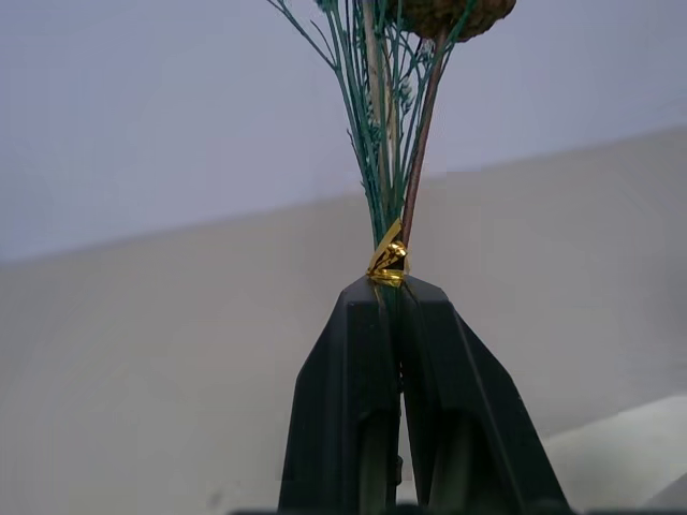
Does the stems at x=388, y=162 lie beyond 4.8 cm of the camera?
yep

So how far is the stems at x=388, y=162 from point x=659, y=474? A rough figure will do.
approx. 30 cm

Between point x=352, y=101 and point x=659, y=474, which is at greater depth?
point x=659, y=474

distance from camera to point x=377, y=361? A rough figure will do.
approx. 7 cm

